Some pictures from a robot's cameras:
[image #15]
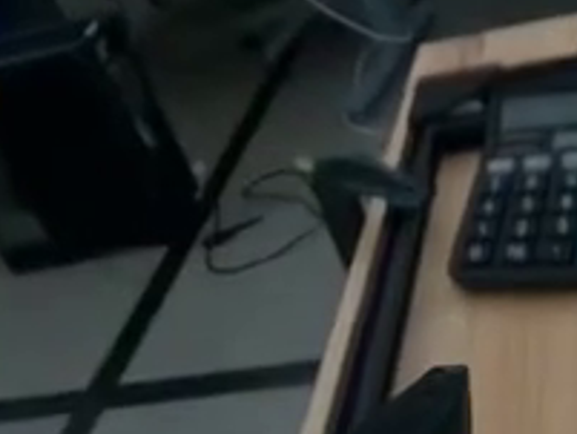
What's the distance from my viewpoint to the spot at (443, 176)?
0.562 meters
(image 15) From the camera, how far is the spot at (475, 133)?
0.569 meters
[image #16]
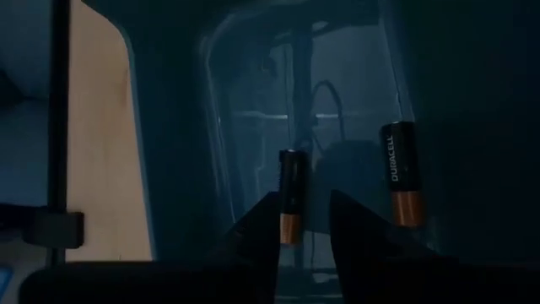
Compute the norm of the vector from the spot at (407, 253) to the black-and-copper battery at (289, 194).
0.086 meters
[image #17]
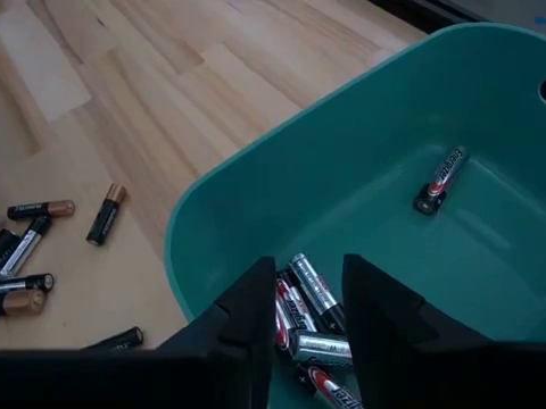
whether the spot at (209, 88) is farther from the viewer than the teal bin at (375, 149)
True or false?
true
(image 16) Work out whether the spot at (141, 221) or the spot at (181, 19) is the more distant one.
the spot at (141, 221)
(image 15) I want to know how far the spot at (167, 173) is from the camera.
2.394 meters
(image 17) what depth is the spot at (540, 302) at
0.185 meters
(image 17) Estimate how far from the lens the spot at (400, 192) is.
0.225 meters
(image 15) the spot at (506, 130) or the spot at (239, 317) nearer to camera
the spot at (506, 130)
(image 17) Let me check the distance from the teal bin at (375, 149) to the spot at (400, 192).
0.033 meters
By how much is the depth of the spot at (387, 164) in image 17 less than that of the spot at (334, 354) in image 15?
0.225 meters
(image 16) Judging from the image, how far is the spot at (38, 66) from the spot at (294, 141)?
0.222 meters
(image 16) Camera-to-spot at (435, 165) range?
0.127 meters
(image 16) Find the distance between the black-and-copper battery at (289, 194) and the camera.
0.142 meters
